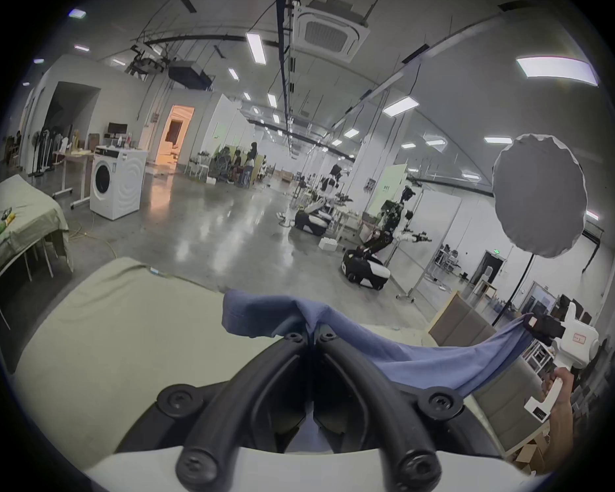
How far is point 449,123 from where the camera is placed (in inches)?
167.16

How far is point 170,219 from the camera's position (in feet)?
6.995

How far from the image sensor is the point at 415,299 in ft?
9.216

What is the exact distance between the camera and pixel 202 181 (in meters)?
4.846

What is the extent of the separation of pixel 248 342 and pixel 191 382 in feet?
0.873

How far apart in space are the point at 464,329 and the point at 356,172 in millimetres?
5617

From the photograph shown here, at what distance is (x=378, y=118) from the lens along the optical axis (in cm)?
488.9

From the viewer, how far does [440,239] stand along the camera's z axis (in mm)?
2278

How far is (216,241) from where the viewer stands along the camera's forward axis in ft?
7.137

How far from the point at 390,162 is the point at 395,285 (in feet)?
14.159

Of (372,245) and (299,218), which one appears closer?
(372,245)

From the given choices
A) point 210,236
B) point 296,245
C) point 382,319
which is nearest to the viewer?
point 382,319

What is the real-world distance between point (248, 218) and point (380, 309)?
272.6cm

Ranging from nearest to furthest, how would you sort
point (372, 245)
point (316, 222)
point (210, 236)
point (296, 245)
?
point (210, 236) → point (372, 245) → point (296, 245) → point (316, 222)

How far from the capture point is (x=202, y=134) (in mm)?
4928

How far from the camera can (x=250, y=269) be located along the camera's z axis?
193.0cm

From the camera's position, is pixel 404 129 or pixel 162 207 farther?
pixel 404 129

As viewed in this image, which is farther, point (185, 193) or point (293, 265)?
point (185, 193)

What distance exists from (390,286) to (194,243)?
2.993 metres

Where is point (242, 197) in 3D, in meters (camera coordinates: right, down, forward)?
(-1.783, -1.331, 4.780)

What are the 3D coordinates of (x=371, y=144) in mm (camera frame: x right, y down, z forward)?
(2052, -3298, 5237)

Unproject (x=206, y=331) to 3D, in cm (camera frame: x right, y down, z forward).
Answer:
(-36.4, 30.8, 56.9)

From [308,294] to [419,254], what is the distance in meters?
1.985
